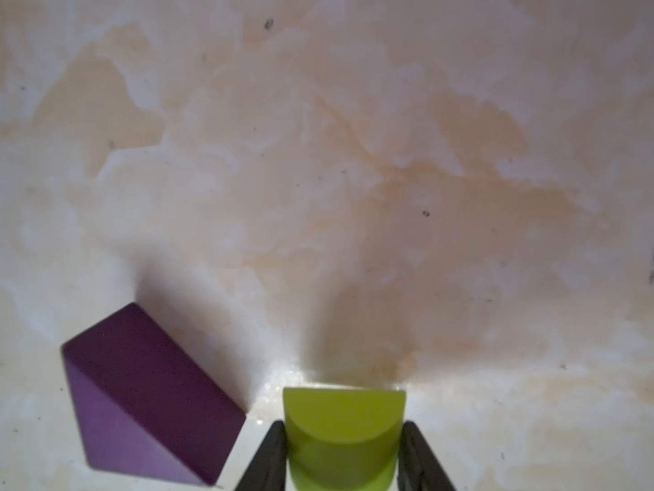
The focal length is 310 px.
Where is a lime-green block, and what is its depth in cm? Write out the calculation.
Pixel: (342, 423)
Endpoints: (289, 450), (397, 453)
Size in the image = √((397 - 289)² + (453 - 450)²) = 108 px
Real size ≈ 2.9 cm
Distance from the camera = focal length · real size / size in the image = 310 · 2.9 / 108 = 8.3 cm
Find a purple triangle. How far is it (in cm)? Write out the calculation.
Pixel: (161, 423)
Endpoints: (69, 340), (212, 484)
Size in the image = √((212 - 69)² + (484 - 340)²) = 203 px
Real size ≈ 5.6 cm
Distance from the camera = focal length · real size / size in the image = 310 · 5.6 / 203 = 8.6 cm
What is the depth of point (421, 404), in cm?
11.0
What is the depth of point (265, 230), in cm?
9.8
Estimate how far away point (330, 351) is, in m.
0.108
